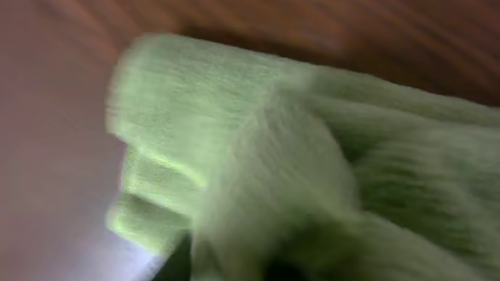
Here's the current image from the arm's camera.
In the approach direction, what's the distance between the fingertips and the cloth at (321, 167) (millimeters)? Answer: 13 mm
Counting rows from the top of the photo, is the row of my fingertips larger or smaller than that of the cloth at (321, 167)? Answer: larger
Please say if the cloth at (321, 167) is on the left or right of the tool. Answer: right
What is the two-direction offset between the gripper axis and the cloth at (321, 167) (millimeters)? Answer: 34 mm to the right, 25 mm up
